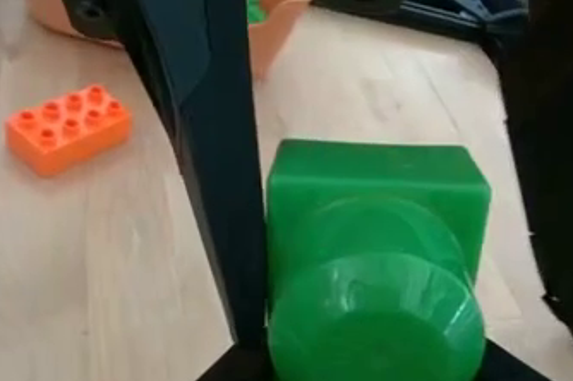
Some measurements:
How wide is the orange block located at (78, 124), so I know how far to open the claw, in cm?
3.9 cm
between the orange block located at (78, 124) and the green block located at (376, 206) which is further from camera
The orange block
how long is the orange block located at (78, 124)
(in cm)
6.8 cm
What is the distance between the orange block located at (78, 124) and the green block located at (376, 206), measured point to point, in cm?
27.5 cm
